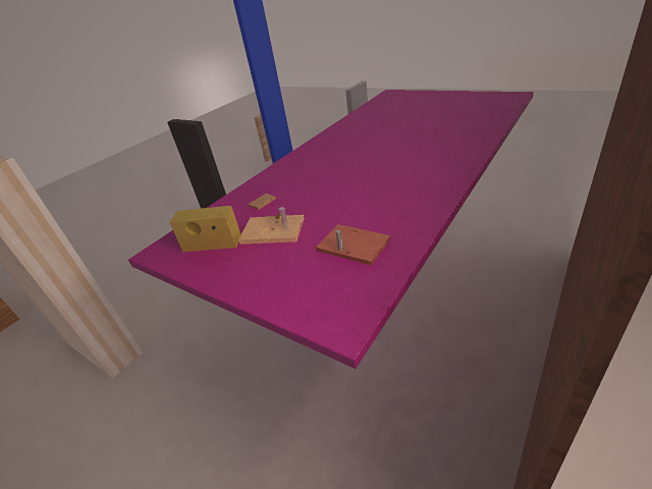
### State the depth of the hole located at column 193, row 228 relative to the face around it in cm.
1.4

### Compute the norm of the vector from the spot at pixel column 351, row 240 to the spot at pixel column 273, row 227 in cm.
25.0

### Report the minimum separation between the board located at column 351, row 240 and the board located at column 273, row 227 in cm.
7.8

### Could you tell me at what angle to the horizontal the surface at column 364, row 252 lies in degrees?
0

